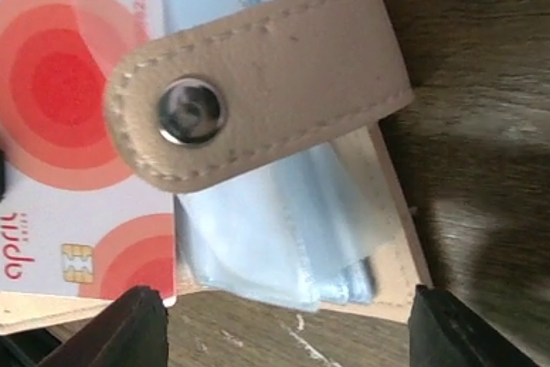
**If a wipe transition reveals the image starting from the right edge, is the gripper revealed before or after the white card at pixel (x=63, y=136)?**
before

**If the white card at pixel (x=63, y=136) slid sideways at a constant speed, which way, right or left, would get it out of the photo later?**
right

